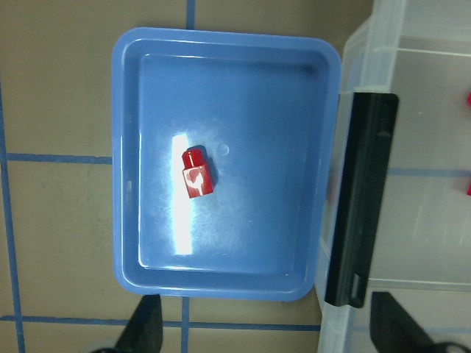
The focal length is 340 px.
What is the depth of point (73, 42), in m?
0.410
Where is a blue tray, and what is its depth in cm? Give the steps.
Location: (251, 98)
Edge pixels: (215, 296), (228, 33)
Size in pixels = √((228 − 215)² + (296 − 33)²) = 263 px
Real size ≈ 32.8 cm
Distance = focal length × real size / size in pixels = 340 × 32.8 / 263 = 42.4 cm
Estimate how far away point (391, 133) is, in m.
0.253
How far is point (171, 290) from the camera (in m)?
0.448
